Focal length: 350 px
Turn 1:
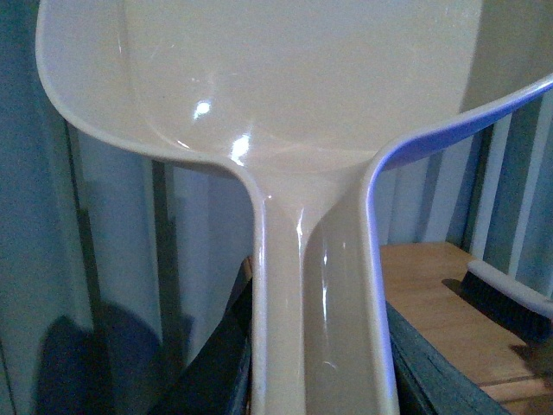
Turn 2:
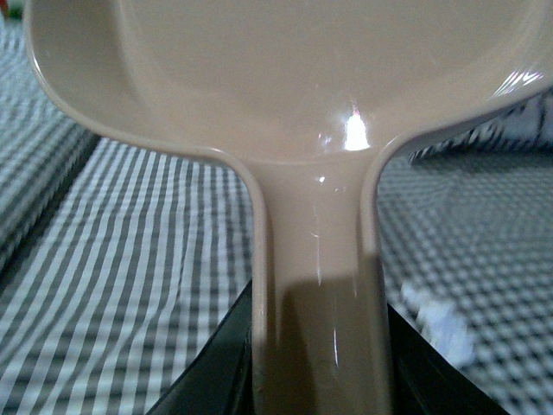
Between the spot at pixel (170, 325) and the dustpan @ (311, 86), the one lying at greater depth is the spot at pixel (170, 325).
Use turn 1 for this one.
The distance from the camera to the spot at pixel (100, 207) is 0.57 metres.
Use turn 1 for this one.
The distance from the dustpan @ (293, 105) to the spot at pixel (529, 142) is 0.72 metres.
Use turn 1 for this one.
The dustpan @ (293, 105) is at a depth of 0.17 metres.
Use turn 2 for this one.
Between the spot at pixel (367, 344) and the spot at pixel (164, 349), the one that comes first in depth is the spot at pixel (367, 344).
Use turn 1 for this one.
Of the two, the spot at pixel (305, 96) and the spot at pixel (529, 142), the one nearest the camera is the spot at pixel (305, 96).
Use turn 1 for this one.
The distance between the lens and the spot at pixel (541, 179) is 0.70 metres.
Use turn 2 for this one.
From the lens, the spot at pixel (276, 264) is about 0.09 metres away.
